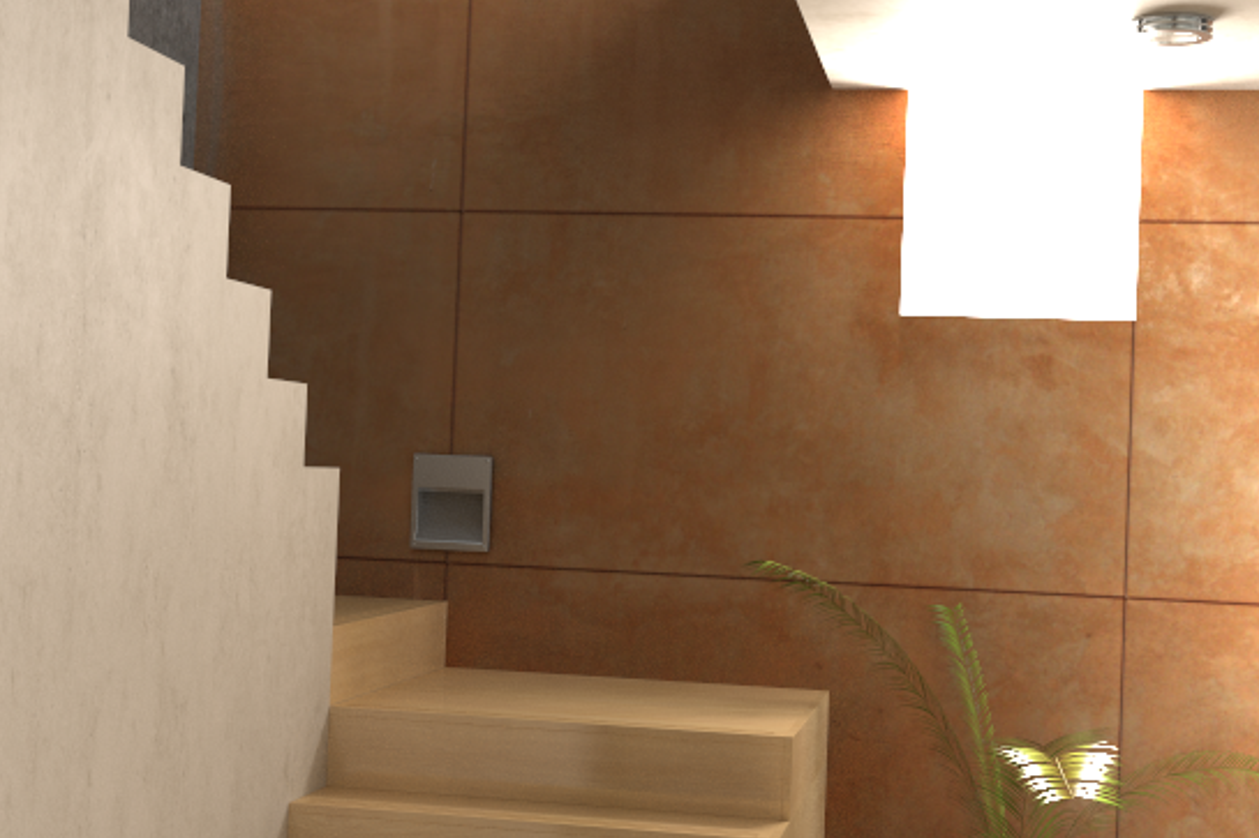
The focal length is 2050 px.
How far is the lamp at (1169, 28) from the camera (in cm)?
451.6
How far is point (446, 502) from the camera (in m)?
5.615
